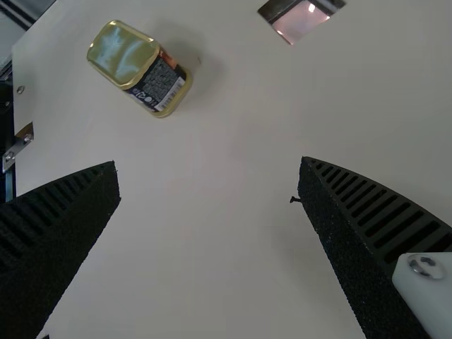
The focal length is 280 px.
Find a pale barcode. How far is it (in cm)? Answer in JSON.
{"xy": [169, 96], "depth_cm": 25.4}
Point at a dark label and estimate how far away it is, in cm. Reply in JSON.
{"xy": [152, 84], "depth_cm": 23.4}
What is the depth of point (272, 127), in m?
0.209
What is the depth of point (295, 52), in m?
0.221
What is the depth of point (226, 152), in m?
0.221
